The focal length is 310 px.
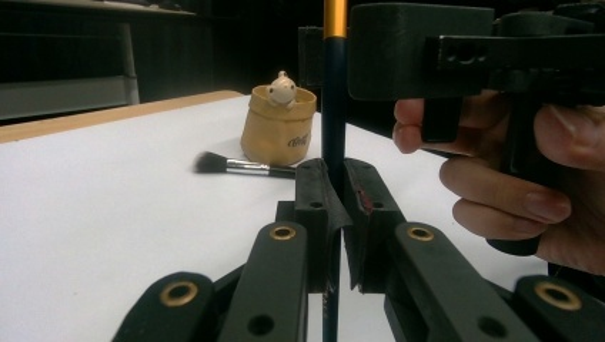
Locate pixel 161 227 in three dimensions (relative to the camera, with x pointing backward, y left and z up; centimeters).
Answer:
(-25.2, 11.5, -4.5)

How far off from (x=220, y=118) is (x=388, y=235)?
43.5cm

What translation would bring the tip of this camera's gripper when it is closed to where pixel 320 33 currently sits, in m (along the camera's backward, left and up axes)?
(-0.008, 0.003, 0.062)

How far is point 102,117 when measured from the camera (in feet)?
1.511

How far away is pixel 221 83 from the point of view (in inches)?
59.03

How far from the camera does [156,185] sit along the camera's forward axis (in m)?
0.299

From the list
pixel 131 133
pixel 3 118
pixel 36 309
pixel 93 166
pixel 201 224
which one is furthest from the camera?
pixel 3 118

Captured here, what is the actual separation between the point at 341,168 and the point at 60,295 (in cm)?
20.1

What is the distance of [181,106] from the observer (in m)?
0.544

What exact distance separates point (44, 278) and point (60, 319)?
0.123 feet

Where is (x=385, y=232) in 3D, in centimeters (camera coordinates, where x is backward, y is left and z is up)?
(-7.4, -2.0, -1.5)

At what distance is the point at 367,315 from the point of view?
208 millimetres

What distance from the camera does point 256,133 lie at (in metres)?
0.342

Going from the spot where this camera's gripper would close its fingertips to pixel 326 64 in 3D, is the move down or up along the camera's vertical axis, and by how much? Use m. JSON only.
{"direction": "up", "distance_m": 0.037}

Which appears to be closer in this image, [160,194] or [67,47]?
[160,194]

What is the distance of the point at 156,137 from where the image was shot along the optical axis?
15.28 inches

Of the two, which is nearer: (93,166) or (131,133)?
(93,166)

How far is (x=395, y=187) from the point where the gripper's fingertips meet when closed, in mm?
270

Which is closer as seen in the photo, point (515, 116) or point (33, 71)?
point (515, 116)

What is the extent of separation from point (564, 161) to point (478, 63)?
74 mm

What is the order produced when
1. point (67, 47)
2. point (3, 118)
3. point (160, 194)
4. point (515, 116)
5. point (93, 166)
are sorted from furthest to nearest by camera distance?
1. point (67, 47)
2. point (3, 118)
3. point (93, 166)
4. point (160, 194)
5. point (515, 116)

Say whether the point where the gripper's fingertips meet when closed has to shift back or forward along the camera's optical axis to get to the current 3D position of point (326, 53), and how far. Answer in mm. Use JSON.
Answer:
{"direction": "back", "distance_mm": 26}

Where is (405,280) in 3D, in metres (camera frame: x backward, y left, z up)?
(-0.062, -0.021, -0.022)

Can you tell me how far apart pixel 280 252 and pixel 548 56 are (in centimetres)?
9.5

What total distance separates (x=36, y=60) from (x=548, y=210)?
6.024ft

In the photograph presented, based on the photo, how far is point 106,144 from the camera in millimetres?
355

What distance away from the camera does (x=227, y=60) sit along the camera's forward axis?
1.451 metres
